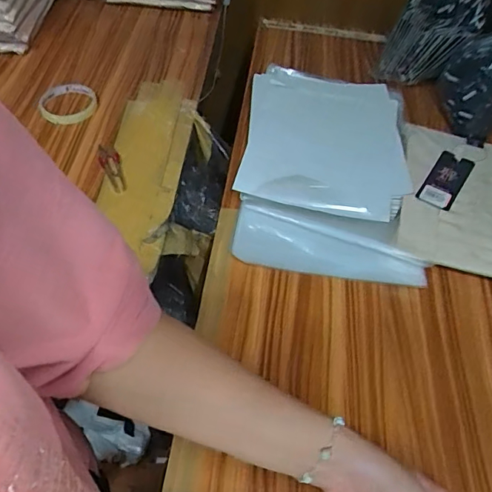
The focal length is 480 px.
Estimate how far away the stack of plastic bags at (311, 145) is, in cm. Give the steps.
Endpoints: (241, 161), (412, 190)
Real size: about 25.1 cm
Size in the image = sqrt((412 - 241)^2 + (190 - 161)^2) = 173 px
Depth = focal length * real size / size in the image = 480 * 25.1 / 173 = 69.6 cm
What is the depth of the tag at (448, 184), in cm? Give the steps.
Endpoints: (464, 158), (435, 207)
Real size: about 7.6 cm
Size in the image = sqrt((464 - 435)^2 + (207 - 158)^2) = 57 px
Depth = focal length * real size / size in the image = 480 * 7.6 / 57 = 64.0 cm
